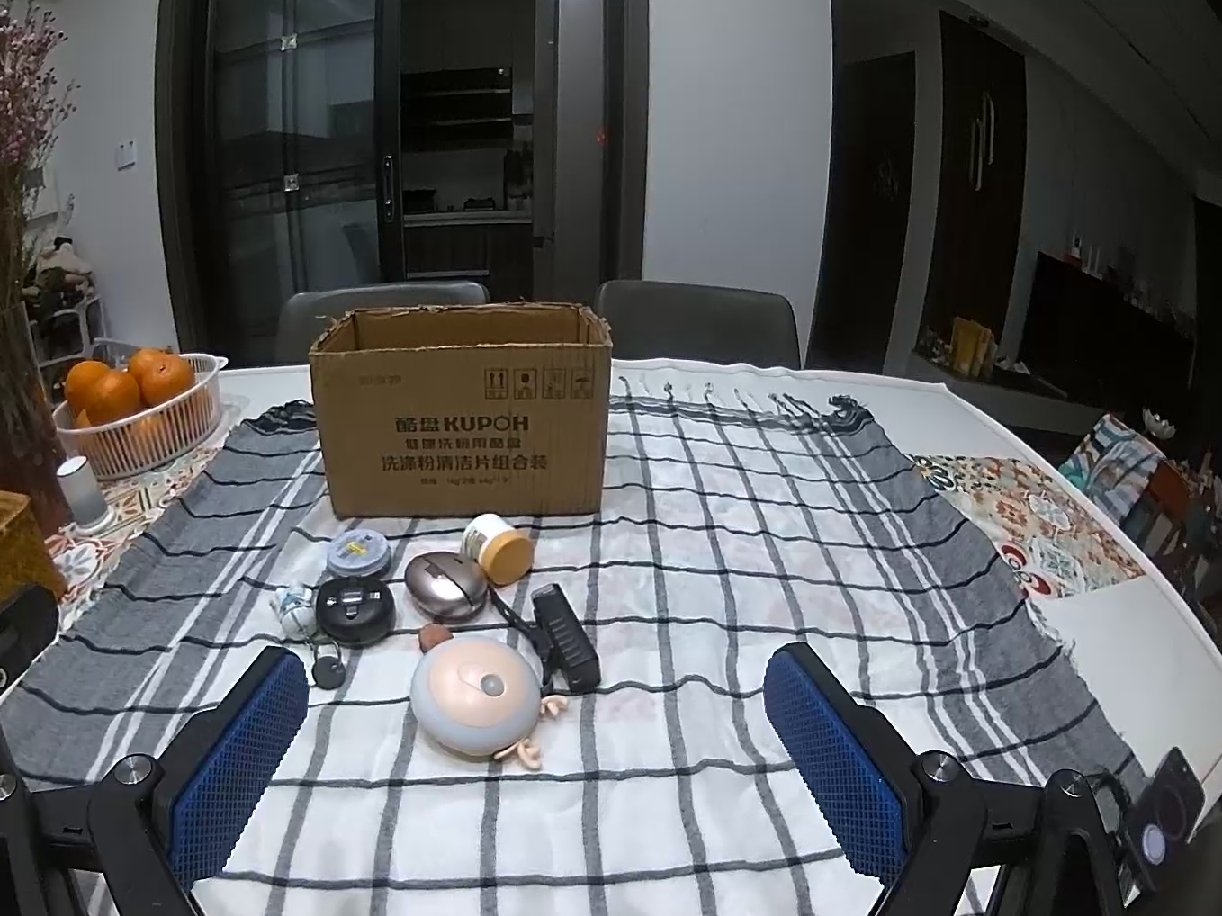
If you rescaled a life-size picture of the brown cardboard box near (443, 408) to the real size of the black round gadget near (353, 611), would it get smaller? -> yes
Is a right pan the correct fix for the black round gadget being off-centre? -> no
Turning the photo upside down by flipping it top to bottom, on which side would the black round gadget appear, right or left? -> left
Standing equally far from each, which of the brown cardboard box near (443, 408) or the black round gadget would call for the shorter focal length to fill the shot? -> the brown cardboard box
